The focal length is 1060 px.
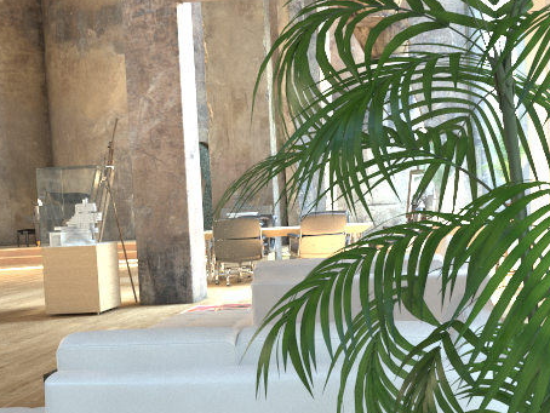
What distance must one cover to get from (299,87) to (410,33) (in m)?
0.23

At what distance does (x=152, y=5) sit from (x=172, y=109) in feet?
3.76

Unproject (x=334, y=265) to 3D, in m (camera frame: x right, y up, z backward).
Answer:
(0.09, -0.09, -1.68)

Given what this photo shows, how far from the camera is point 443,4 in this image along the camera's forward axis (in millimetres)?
17572

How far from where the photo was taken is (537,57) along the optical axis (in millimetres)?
1520

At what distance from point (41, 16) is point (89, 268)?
18.3 metres

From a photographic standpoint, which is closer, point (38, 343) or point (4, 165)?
point (38, 343)

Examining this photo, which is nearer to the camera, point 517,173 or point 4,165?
point 517,173

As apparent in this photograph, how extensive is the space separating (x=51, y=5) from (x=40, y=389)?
21.5m

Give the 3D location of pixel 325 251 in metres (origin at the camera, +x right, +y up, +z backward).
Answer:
(0.64, -0.58, -13.71)

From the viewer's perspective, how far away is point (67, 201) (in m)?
42.6

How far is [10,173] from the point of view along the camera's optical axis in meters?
26.8

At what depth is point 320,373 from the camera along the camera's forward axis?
9.06 ft

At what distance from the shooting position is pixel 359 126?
1753 mm

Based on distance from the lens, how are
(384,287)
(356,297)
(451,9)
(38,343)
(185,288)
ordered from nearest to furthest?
(384,287), (356,297), (38,343), (185,288), (451,9)

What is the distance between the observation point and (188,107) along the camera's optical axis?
11934 mm

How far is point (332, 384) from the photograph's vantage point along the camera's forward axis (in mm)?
2742

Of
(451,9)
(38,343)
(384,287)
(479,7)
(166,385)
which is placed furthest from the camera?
(451,9)

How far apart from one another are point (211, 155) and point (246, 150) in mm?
628

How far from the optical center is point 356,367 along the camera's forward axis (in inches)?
109

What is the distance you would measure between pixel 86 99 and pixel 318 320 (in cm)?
2069

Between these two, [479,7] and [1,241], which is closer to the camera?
[479,7]

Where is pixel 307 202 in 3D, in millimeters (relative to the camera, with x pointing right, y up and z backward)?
(527, 49, -17664)
